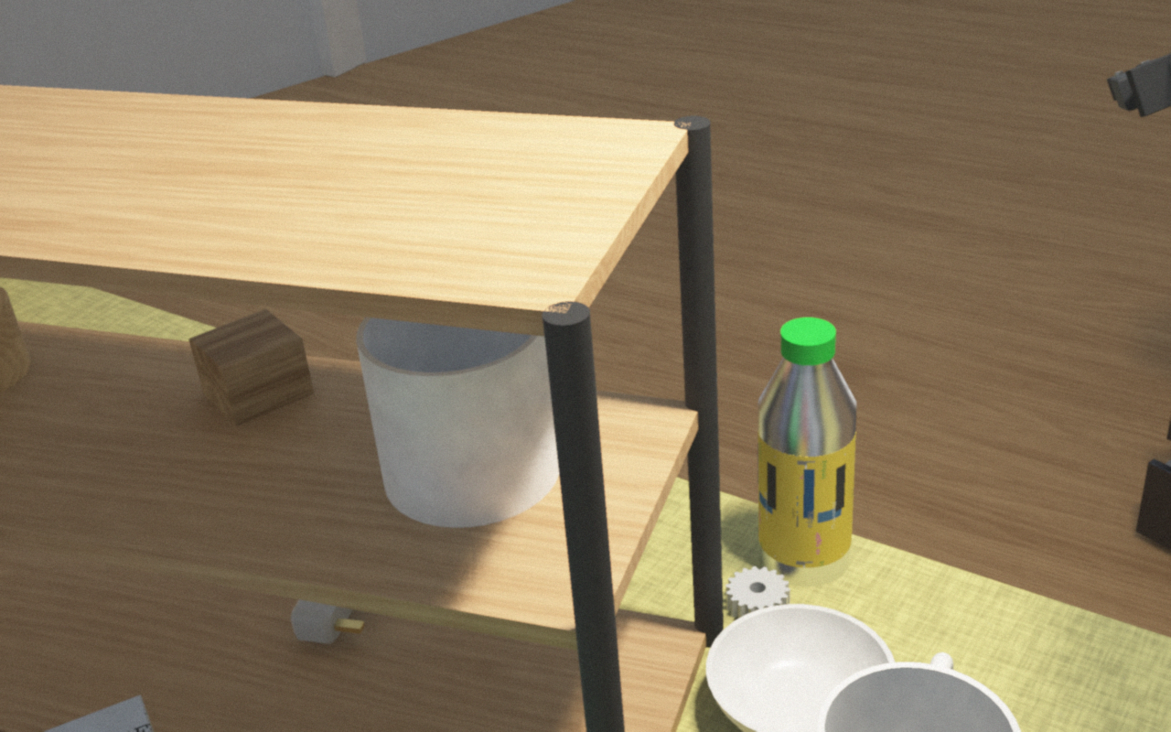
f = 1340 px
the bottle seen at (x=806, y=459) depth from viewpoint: 753 mm
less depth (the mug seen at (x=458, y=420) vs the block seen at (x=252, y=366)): The mug
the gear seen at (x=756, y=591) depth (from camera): 794 mm
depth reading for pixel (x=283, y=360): 701 mm
